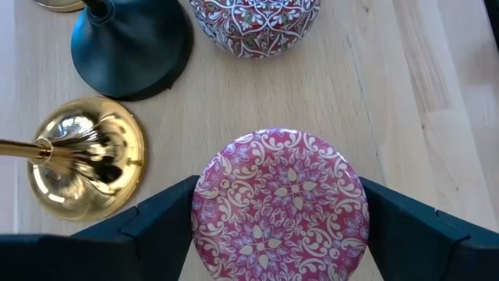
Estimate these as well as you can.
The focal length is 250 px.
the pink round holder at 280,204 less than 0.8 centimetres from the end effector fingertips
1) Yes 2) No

2

